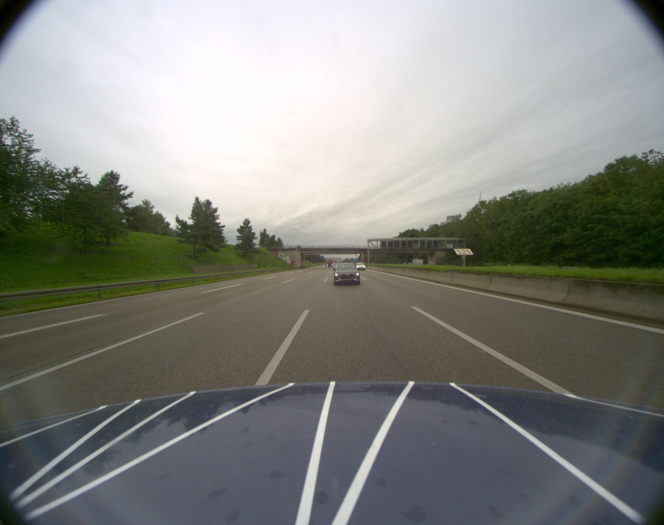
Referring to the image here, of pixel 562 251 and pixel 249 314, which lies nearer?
pixel 249 314

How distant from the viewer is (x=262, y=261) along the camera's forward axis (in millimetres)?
70508

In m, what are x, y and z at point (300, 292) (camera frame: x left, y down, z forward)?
(1.92, 1.59, 13.57)

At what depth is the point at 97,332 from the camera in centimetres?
642

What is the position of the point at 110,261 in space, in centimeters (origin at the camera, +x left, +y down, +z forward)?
(2482, -43, 2599)

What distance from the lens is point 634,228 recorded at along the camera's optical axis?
93.9ft

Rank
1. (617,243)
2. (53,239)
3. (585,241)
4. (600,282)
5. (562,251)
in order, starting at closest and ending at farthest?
(600,282) < (53,239) < (617,243) < (585,241) < (562,251)

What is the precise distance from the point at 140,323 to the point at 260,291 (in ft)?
24.3

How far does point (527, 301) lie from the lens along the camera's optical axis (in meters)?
8.32

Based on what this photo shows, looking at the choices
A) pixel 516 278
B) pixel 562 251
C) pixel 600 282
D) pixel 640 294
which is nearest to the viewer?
pixel 640 294

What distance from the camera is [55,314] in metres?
9.19

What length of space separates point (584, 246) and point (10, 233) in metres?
70.3

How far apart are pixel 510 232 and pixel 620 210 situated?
17584mm

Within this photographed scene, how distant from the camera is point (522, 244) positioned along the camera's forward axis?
4594cm

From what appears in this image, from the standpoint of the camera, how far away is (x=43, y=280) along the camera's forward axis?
18267 millimetres

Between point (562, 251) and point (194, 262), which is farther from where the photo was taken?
point (562, 251)

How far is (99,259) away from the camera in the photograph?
2490 centimetres

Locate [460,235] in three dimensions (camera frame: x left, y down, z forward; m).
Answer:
(-35.17, -8.18, 64.36)

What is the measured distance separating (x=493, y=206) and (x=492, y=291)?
6646 centimetres

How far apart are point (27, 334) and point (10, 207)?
2116cm

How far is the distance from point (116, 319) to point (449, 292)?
534 inches

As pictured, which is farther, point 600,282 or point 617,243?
point 617,243

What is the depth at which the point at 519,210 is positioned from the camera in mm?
48520
